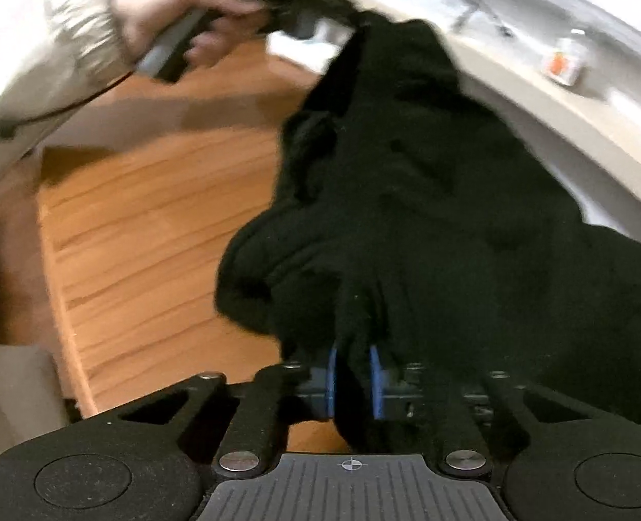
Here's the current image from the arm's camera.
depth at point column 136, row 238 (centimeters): 27
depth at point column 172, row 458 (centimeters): 6
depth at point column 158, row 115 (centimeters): 38
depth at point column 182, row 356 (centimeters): 22
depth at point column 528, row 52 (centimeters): 34
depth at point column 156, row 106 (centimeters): 39
